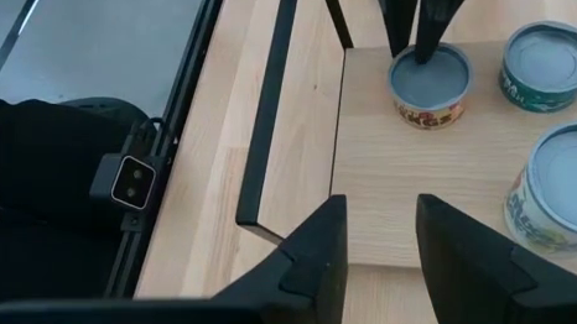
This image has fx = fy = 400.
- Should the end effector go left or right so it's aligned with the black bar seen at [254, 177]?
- left
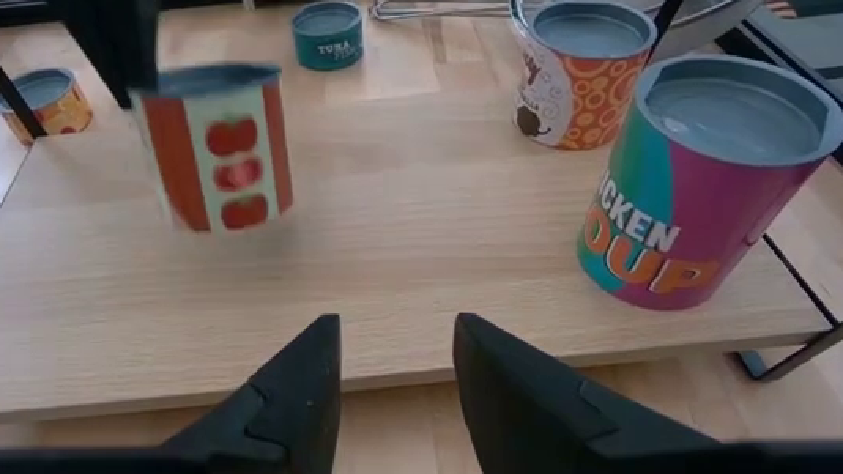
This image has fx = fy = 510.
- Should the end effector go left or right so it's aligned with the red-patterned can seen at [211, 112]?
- left
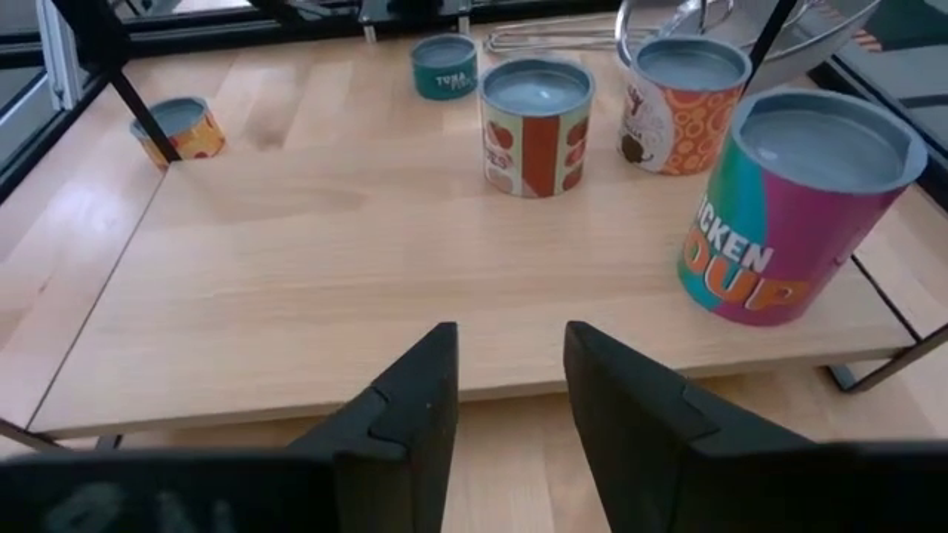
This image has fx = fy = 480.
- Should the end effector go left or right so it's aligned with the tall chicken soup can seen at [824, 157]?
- right
